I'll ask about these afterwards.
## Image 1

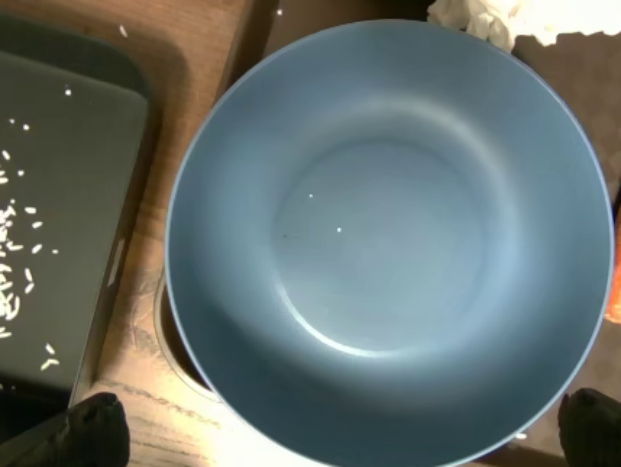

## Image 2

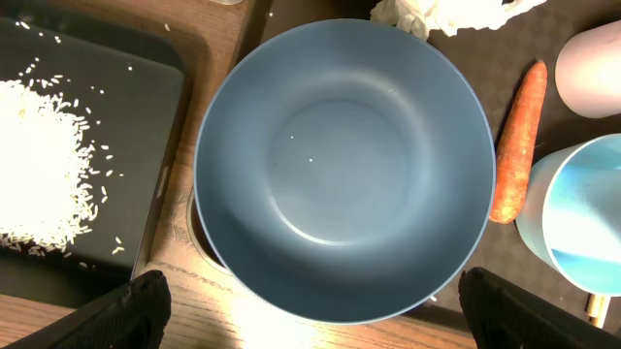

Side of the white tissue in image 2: right.
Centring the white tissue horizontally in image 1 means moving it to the left.
